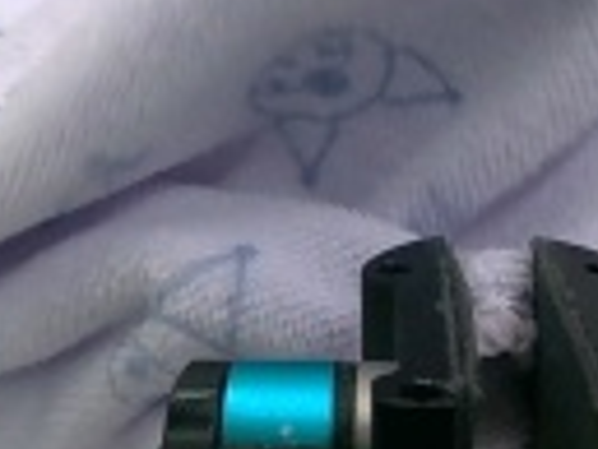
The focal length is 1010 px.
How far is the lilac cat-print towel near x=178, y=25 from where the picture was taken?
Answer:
It's about 10.5cm away.
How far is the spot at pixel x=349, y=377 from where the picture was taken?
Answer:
It's about 8.5cm away.
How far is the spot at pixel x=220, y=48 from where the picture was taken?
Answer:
It's about 10.8cm away.
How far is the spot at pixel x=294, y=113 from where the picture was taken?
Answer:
It's about 11.9cm away.
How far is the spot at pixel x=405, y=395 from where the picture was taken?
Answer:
It's about 7.9cm away.
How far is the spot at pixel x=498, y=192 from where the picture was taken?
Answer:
It's about 12.3cm away.
